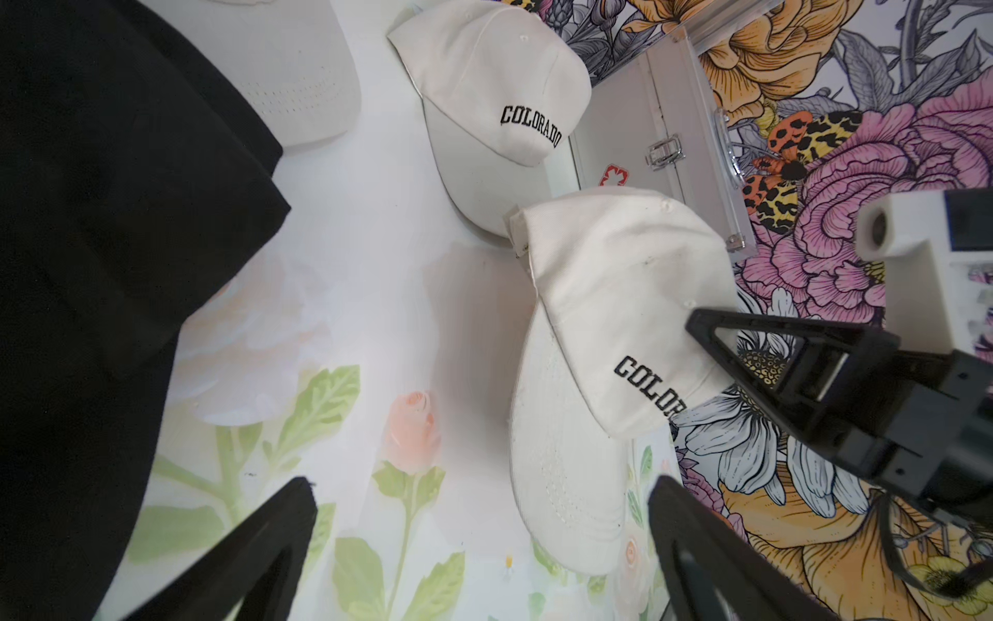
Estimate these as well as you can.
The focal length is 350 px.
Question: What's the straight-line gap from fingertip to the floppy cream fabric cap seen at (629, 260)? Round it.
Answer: about 18 cm

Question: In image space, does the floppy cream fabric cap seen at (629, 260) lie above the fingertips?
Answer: yes

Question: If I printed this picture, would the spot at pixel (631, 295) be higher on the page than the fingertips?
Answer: yes

